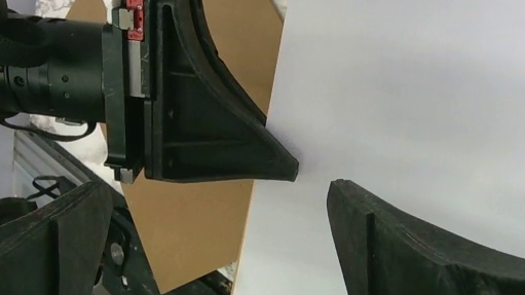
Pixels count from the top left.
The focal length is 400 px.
> What lateral offset separates the sheet at (417, 41) from the gripper's fingertips? Answer in a sentence.
I'd say 105 mm to the right.
> distance from camera to the sheet at (417, 41)? Answer in a sentence.
The depth is 216 mm.
